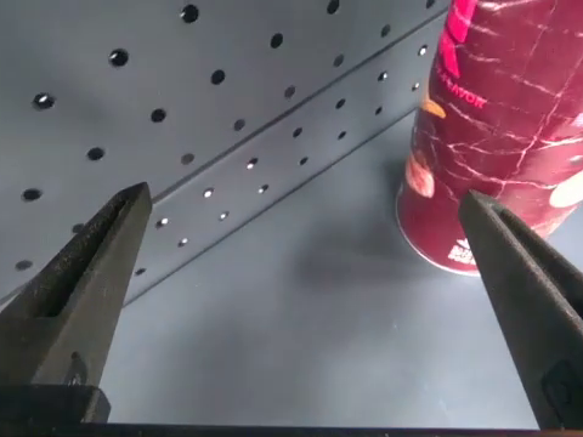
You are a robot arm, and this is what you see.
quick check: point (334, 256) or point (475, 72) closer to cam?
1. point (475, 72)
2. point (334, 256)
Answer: 1
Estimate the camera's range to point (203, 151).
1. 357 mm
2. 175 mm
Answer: 2
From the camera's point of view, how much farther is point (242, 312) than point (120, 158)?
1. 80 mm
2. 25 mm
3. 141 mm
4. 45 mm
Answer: 4
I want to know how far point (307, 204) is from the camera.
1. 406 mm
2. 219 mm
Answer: 2
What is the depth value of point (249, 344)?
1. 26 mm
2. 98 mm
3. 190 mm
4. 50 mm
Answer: 3
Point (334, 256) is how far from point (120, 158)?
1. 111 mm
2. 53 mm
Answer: 1
